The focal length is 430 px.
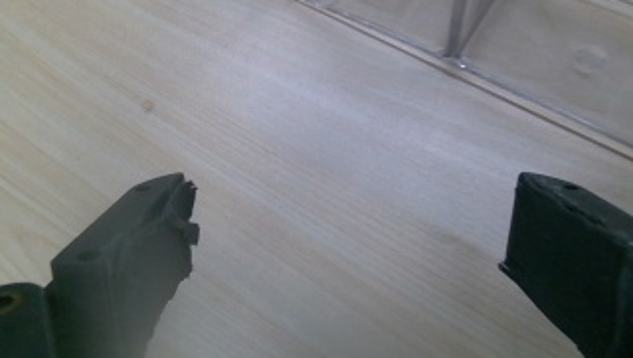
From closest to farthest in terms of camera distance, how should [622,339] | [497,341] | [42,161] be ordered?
[622,339]
[497,341]
[42,161]

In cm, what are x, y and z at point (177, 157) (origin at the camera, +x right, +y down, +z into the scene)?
(-5.9, -0.9, 18.0)

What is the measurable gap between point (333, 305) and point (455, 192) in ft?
0.192

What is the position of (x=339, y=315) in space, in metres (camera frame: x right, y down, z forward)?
(0.008, 0.048, 0.152)

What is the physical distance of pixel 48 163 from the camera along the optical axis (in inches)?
7.73

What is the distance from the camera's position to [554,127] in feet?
0.483

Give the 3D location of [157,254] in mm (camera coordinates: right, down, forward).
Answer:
(-29, 14, 77)

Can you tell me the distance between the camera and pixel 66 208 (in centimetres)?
18.9

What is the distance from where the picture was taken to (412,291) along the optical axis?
14.8 cm

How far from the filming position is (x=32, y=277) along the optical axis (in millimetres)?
186

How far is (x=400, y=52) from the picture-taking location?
165 mm

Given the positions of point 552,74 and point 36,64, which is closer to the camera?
point 552,74

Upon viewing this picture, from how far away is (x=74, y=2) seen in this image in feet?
0.693

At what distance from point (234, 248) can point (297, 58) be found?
80mm

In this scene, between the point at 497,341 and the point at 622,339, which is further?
the point at 497,341

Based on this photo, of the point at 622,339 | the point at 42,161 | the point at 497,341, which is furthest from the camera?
the point at 42,161

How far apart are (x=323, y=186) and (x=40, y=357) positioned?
0.118 metres

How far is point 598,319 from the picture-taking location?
0.072 m

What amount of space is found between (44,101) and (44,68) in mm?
18

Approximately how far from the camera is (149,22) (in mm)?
197

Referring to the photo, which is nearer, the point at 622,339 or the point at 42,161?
the point at 622,339

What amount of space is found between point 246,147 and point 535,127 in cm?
10.7

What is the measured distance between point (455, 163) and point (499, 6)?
0.062 m
